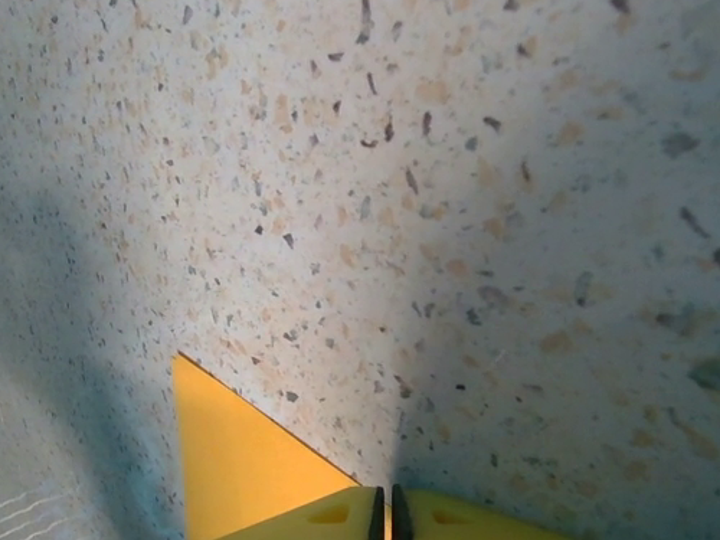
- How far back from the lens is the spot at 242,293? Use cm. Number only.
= 11.2
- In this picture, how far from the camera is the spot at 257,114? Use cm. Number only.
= 9.7
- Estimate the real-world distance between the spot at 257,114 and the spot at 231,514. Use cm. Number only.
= 9.9
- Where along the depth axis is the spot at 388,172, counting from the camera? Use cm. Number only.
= 7.8
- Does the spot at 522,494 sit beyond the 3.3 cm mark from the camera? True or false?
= True
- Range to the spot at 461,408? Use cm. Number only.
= 7.8
